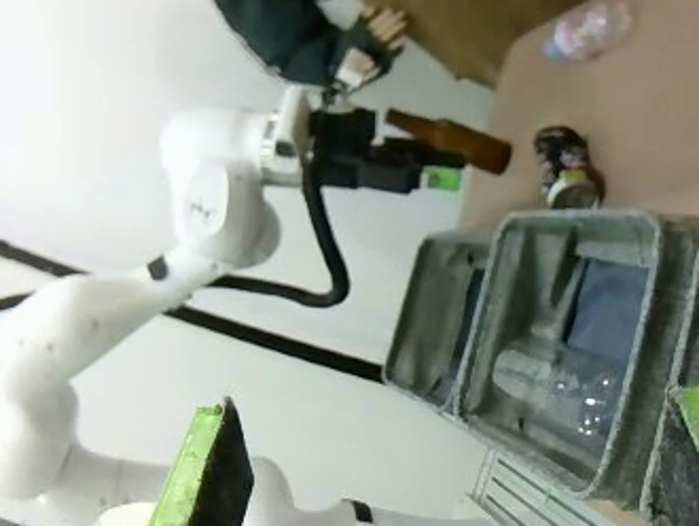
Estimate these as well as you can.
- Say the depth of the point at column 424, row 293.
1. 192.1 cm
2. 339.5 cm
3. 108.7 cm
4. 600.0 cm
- 3.
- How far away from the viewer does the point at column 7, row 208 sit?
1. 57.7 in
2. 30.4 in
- 1.
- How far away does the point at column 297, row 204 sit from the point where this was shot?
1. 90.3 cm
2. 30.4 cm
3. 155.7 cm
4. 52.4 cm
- 3.
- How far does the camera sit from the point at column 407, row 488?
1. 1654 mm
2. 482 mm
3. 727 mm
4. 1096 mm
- 1.
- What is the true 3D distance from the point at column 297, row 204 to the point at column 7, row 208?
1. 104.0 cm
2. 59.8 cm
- 2.
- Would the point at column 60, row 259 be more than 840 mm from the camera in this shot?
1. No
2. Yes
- 2.
